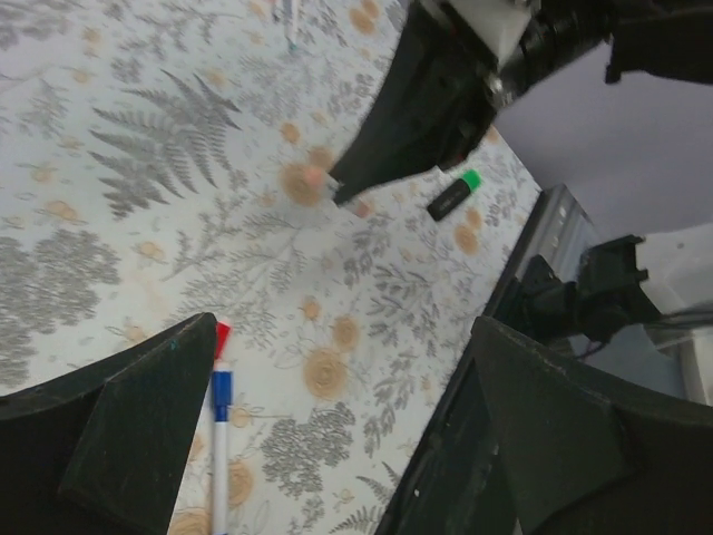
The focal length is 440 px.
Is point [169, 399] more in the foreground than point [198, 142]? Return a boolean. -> True
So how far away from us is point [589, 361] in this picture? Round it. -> ~23 in
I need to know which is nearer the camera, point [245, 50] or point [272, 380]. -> Point [272, 380]
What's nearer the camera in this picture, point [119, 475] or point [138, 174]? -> Point [119, 475]
